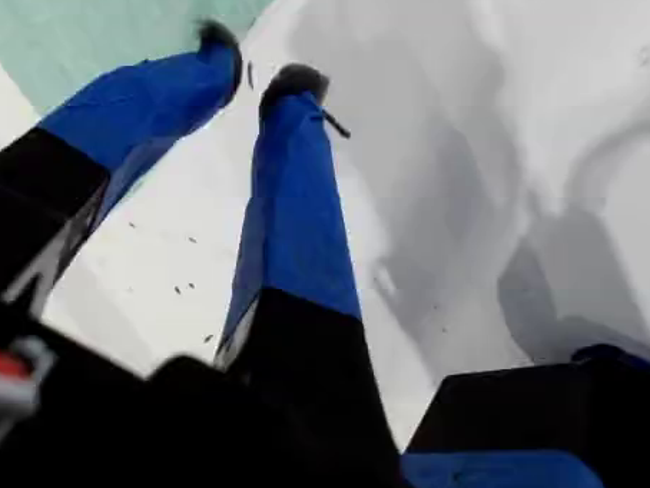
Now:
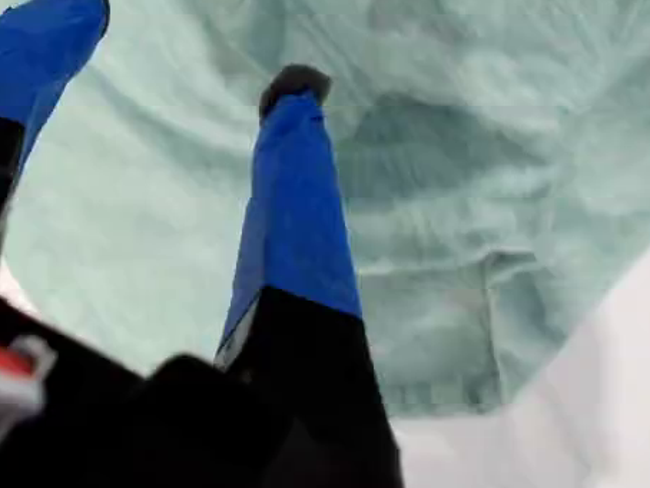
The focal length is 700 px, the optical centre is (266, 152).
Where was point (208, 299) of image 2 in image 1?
[94, 8]
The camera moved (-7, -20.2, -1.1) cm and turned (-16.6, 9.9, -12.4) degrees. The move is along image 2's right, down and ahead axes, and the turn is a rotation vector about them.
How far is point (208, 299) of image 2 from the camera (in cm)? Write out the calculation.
Same point in image 1: (94, 8)
Lens distortion: small
Corrected for the turn = (94, 8) rotated by (16.6, -9.9, 12.4) degrees = (-5, -296)
Shift in y = -296 - 299 = -595 px
Pixels from centre = -296 - 152 = -448 px
Depth = (focal length * move down - pixels from centre * move ahead) / shift = (700 * (-20.2) - (-448) * (-1.1)) / (-595) = (-14140 - 492.8) / (-595) = -14632.8 / (-595) = 24.6 cm
